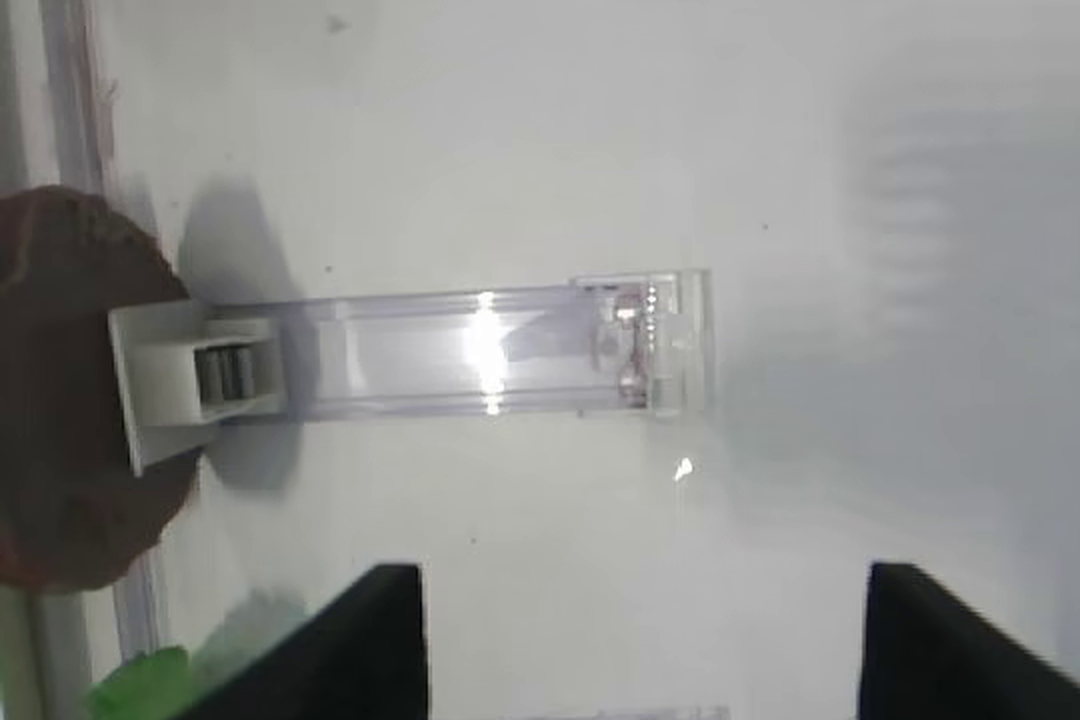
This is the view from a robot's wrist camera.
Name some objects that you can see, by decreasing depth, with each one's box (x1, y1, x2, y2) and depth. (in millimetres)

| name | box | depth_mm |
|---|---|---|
| clear plastic rail | [214, 272, 708, 422] | 265 |
| white plastic bracket | [108, 300, 286, 476] | 233 |
| brown round object | [0, 188, 198, 590] | 216 |

